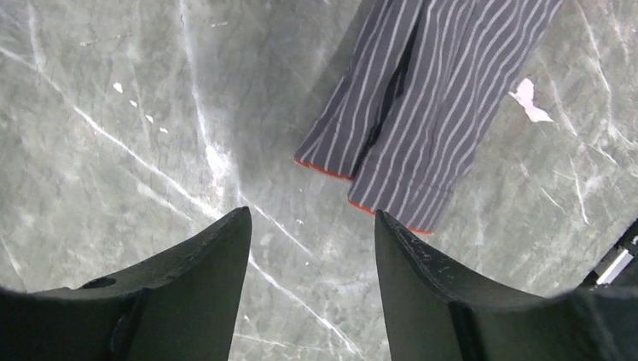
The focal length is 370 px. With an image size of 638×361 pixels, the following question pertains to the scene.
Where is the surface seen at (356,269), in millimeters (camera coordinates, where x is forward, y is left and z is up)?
(237, -24, -57)

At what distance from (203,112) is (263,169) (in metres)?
0.044

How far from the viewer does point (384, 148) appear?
0.618 feet

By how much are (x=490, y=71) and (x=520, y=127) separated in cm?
4.4

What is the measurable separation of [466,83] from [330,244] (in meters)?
0.121

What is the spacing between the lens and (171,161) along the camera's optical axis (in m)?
0.202

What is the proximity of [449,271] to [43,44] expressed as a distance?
8.05 inches

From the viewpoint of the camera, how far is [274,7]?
179mm

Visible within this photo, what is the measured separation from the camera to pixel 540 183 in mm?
228

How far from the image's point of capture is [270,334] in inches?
9.79

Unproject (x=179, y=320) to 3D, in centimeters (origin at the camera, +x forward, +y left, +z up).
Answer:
(7.9, 3.0, -3.0)

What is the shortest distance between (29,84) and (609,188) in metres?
0.340

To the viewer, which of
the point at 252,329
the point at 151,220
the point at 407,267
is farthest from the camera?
the point at 252,329

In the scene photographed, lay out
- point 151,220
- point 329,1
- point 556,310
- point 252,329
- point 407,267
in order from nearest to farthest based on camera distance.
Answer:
point 556,310 < point 407,267 < point 329,1 < point 151,220 < point 252,329

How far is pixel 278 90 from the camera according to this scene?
19.4cm

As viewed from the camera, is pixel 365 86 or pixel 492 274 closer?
pixel 365 86

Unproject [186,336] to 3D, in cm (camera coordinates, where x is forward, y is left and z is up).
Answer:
(8.3, 3.0, -3.5)

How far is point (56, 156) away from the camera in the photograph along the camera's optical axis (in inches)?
7.67

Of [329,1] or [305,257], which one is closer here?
[329,1]

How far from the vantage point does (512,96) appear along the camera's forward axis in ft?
0.677

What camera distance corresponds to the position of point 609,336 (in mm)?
31

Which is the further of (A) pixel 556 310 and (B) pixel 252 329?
(B) pixel 252 329

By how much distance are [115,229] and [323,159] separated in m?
0.126
